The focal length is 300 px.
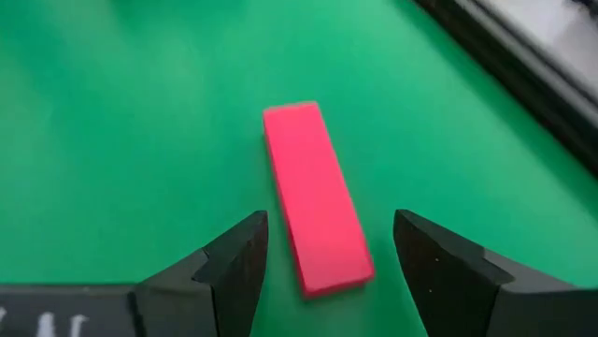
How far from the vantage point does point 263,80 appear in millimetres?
170

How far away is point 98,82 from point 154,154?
6.1 cm

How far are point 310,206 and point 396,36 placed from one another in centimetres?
14.2

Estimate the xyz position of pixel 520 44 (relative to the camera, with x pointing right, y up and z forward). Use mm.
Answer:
(119, 67, 160)

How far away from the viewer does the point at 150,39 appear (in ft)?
0.59

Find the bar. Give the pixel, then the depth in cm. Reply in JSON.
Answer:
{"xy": [316, 195], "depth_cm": 11.6}

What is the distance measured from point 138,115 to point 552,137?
215 mm

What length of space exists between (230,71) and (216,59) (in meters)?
0.01

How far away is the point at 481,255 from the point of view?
6.9 centimetres

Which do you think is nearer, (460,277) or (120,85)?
(460,277)

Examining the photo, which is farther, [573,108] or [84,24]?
[84,24]

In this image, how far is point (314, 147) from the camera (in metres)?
0.12

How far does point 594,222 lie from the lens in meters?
0.13

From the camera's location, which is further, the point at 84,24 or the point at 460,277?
the point at 84,24

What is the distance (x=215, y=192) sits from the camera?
13.3cm

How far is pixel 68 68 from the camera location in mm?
165

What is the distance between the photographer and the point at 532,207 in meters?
0.14

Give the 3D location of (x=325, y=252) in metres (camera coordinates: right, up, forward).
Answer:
(0.009, -0.029, 0.105)
